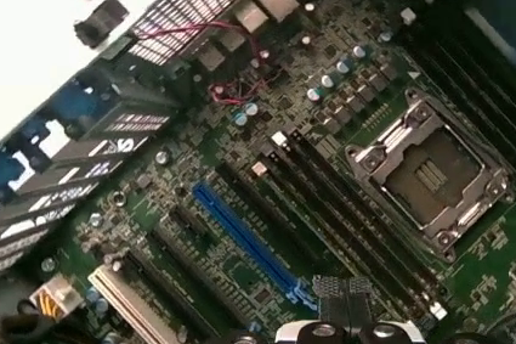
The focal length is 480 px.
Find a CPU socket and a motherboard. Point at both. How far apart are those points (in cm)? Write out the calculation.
CPU socket: at (438, 174), depth ≈ 31.9 cm
Motherboard: at (358, 137), depth ≈ 32.0 cm
Gap in the image plane ≈ 5.9 cm
Depth gap = 32.0 − 31.9 = 0.1 cm
Distance = √(gap in the image plane² + depth gap²) = √(5.9² + 0.1²) = 5.9 cm
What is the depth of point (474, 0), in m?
0.31
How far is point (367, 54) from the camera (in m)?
0.32
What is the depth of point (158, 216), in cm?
31.4
